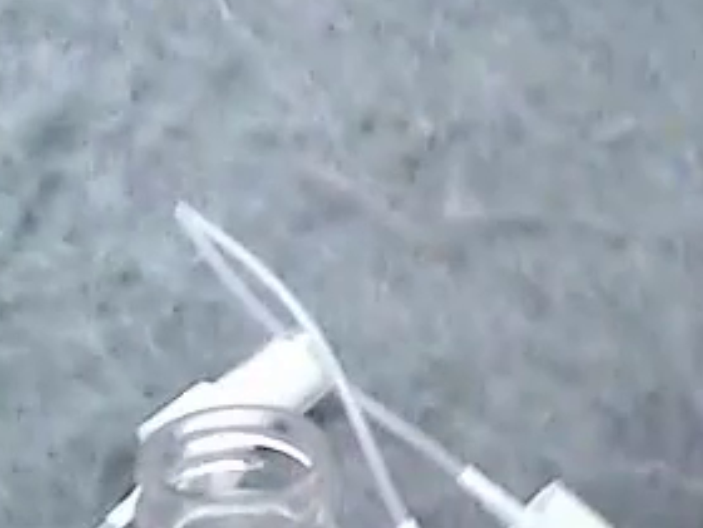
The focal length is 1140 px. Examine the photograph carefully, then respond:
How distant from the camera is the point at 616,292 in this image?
1.033 feet

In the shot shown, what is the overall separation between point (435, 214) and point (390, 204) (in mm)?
13

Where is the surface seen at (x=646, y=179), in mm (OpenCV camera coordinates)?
(83, -23, 335)

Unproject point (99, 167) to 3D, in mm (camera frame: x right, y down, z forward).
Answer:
(-65, -25, 295)

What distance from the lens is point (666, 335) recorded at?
1.025ft

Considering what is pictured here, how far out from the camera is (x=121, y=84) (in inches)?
12.13

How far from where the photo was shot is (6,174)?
0.287 meters

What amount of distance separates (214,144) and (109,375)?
0.238ft

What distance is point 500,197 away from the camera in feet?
1.052

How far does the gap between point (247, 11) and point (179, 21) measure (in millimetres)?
20

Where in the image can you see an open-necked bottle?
(234,506)

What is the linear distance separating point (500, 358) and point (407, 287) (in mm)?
30

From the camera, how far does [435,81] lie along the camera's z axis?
0.334m

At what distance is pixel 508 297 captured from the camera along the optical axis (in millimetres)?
306

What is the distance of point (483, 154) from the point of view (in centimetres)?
32.6
